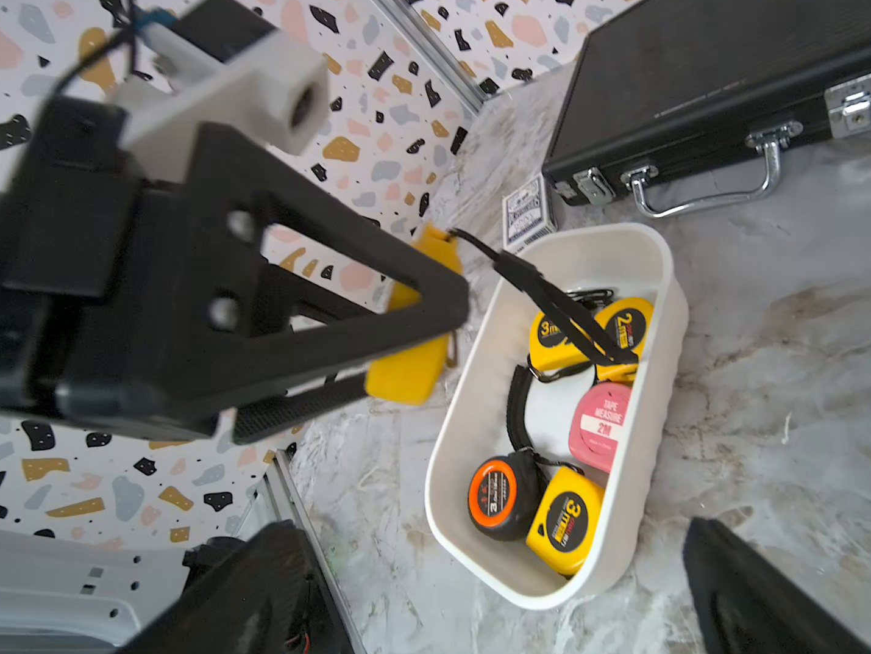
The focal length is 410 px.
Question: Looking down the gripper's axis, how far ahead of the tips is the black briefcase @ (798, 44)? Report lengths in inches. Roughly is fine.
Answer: 10 inches.

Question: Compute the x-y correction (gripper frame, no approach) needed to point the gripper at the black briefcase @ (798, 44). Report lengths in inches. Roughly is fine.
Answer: Right: 8 inches; up: 4 inches.

